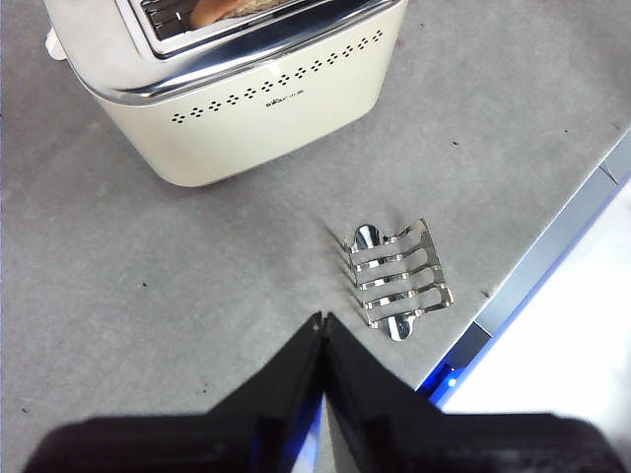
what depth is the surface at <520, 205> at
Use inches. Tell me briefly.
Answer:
That's 18.4 in.
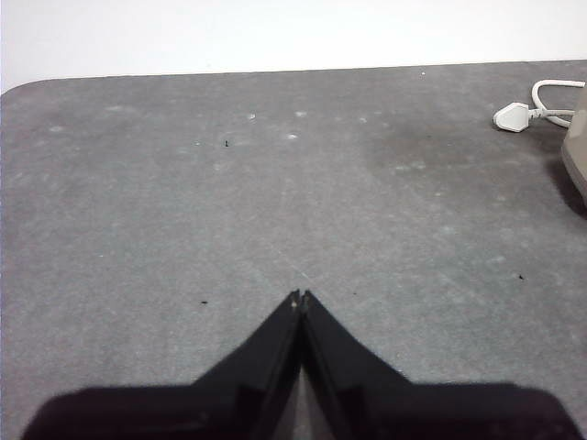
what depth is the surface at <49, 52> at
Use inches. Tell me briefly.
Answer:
That's 25.5 in.
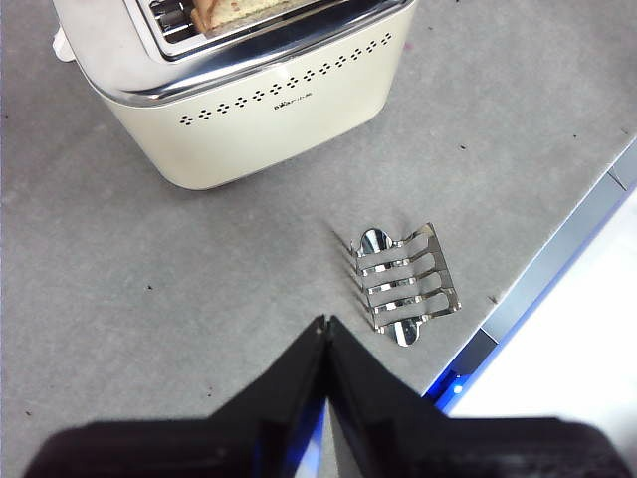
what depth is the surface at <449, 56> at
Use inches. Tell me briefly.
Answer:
That's 20.1 in.
